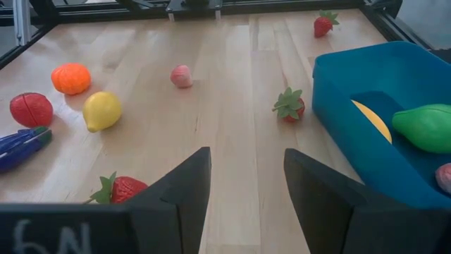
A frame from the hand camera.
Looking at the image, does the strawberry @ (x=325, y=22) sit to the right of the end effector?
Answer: Yes
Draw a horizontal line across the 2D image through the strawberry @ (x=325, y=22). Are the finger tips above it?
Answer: No
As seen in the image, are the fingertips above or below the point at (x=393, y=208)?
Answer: Above
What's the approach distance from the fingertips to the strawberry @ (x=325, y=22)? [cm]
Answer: 35.5
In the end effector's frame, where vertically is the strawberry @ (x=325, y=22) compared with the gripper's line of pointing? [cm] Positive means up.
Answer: 8.6
